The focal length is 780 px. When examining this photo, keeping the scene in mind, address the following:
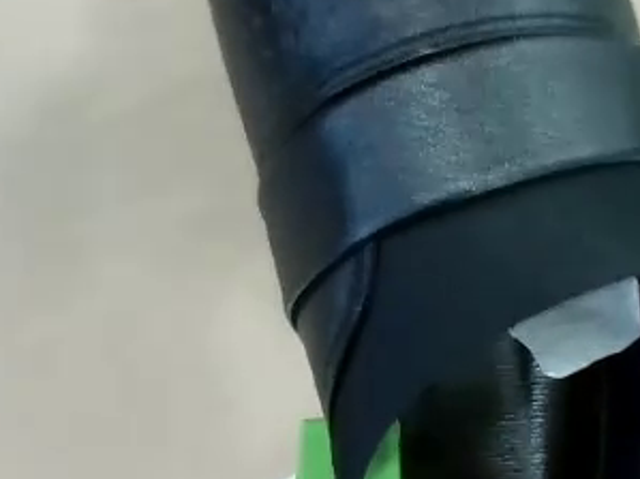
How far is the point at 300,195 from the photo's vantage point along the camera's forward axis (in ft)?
0.381

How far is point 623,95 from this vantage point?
0.109 m

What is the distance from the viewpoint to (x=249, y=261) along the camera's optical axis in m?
0.337

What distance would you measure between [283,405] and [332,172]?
26.8 centimetres

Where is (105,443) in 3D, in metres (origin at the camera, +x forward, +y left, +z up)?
(0.346, 0.100, -0.095)

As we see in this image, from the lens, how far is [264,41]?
0.122 meters

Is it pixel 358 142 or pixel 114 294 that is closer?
pixel 358 142

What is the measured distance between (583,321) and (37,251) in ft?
0.817

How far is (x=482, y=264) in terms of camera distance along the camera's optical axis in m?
0.105

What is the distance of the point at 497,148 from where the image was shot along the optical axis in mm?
104

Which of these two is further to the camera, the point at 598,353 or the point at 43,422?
the point at 43,422

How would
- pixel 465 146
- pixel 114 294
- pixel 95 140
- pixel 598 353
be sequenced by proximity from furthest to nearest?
pixel 114 294, pixel 95 140, pixel 598 353, pixel 465 146

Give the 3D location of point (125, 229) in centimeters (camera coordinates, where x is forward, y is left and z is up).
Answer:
(31.9, 8.1, 0.4)

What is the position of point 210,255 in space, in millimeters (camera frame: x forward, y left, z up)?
(332, 47, -7)

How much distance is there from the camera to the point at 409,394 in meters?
0.110

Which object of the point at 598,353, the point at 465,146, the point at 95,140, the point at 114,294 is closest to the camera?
the point at 465,146

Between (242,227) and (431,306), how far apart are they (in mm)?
230

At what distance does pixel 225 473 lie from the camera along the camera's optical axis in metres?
0.367

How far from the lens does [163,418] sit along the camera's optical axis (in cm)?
35.0

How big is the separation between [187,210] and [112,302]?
5.2cm

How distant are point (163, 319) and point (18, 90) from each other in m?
0.116

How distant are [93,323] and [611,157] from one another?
10.50 inches

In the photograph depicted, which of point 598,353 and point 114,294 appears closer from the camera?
point 598,353
